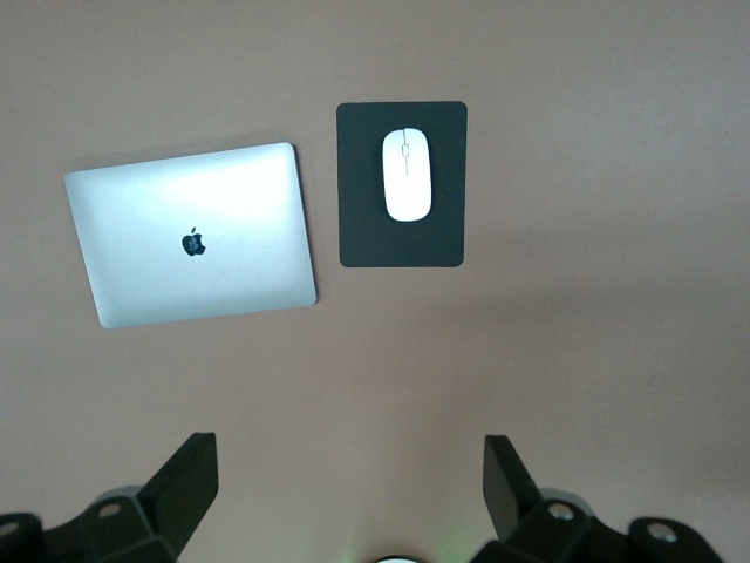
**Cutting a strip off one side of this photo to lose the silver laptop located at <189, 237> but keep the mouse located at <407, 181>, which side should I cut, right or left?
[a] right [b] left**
[b]

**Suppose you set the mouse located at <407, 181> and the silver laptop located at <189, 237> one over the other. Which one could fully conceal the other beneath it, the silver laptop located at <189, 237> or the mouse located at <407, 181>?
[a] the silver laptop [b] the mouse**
[a]

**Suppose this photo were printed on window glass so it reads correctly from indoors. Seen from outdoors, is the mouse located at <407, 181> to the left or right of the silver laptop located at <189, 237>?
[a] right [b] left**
[b]

